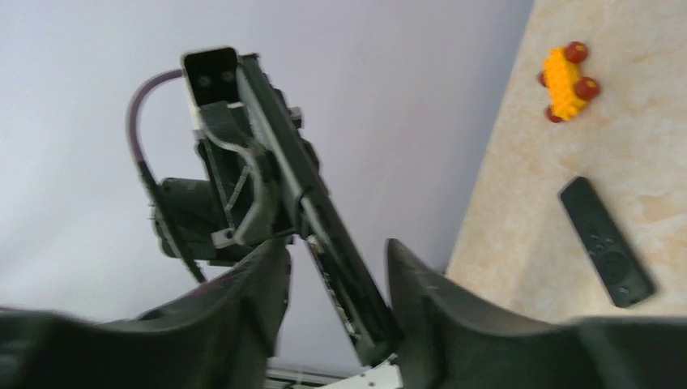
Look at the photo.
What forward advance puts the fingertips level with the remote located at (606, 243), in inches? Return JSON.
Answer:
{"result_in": 4.4}
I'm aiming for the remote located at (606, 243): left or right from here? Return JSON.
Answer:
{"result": "right"}
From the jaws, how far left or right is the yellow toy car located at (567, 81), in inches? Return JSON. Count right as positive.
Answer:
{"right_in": 11.2}
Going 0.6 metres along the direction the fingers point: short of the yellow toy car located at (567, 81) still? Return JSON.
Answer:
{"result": false}
